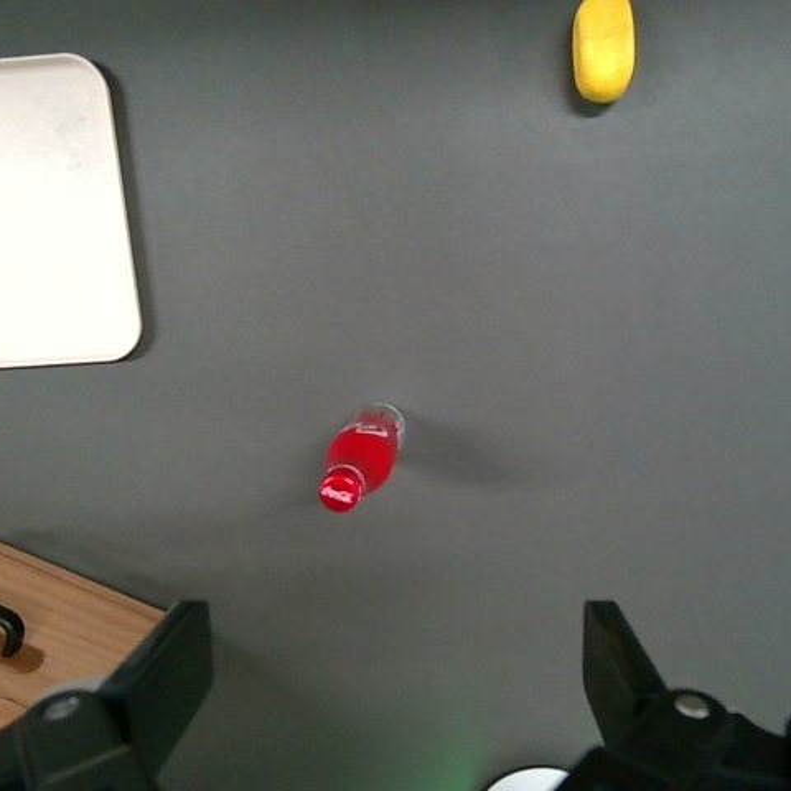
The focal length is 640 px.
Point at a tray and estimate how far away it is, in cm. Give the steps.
Pixel: (2, 216)
Opposite edges: (1, 59), (20, 368)
Size in the image = √((20 − 1)² + (368 − 59)²) = 310 px
Real size ≈ 27.5 cm
Distance = focal length × real size ÷ size in the image = 640 × 27.5 ÷ 310 = 56.8 cm
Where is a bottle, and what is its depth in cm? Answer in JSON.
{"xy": [358, 460], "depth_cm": 46.5}
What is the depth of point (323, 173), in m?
0.564
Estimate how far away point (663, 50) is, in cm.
53.8
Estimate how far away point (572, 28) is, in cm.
51.1
